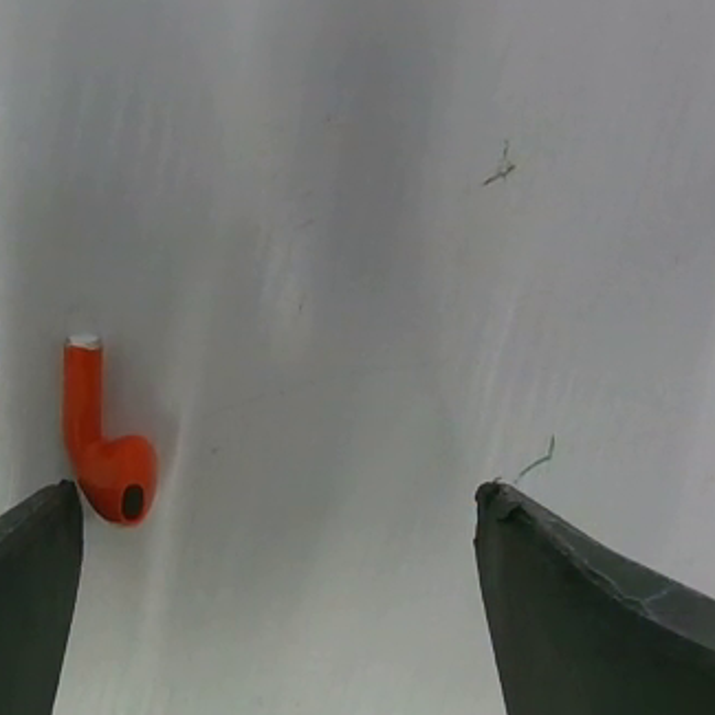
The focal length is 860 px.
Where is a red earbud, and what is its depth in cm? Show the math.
Position in the image: (115, 471)
Opposite edges: (63, 361), (142, 518)
Apparent size = sqrt((142 - 63)^2 + (518 - 361)^2) = 176 px
True size: about 3.2 cm
Distance from the camera = focal length * true size / apparent size = 860 * 3.2 / 176 = 15.6 cm
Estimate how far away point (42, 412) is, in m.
0.146
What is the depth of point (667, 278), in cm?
16.3
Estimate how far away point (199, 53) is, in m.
0.132
